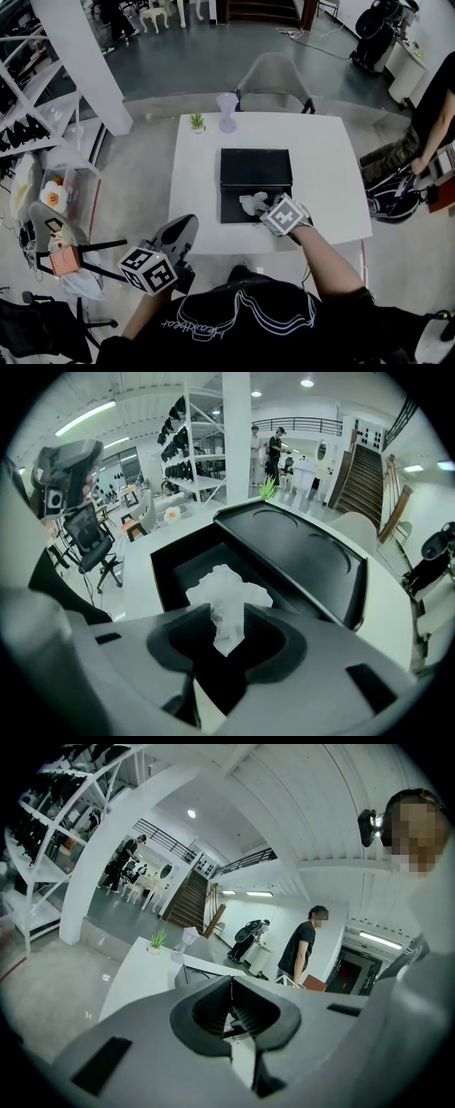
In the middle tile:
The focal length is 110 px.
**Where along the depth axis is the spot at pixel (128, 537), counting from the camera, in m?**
0.644 m

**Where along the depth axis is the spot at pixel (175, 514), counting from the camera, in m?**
1.521 m

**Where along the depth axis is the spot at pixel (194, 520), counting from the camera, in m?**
0.335 m

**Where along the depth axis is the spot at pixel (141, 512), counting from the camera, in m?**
0.900 m

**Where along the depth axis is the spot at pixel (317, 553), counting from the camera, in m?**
0.119 m

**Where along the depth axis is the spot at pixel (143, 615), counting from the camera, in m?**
0.137 m

